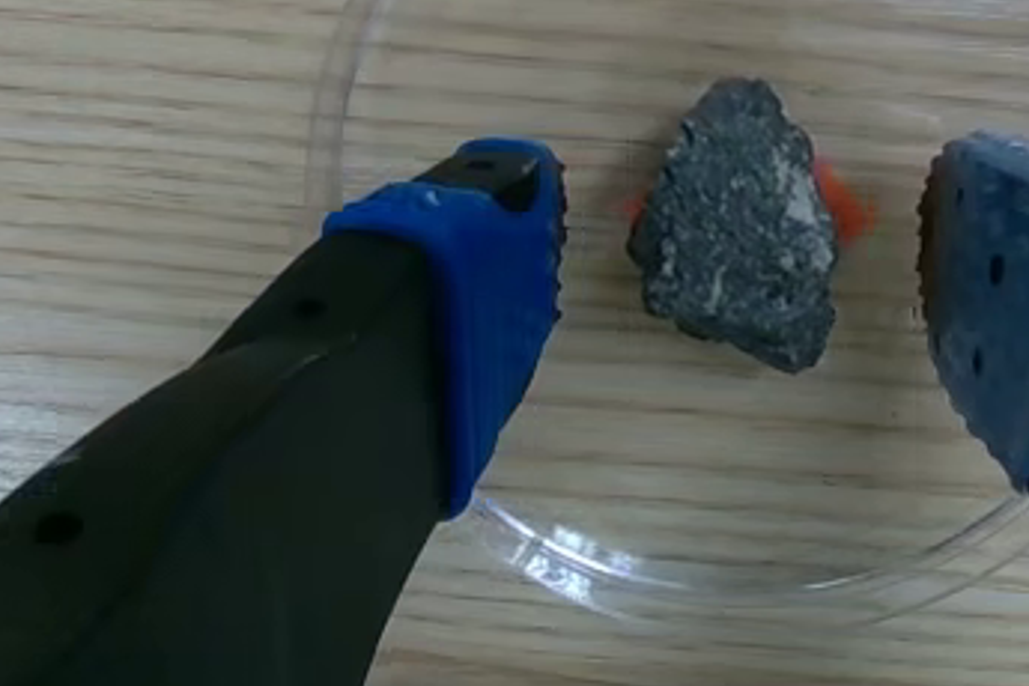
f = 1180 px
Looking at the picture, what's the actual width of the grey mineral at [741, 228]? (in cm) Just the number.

1.9

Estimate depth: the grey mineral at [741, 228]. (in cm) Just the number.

10.8

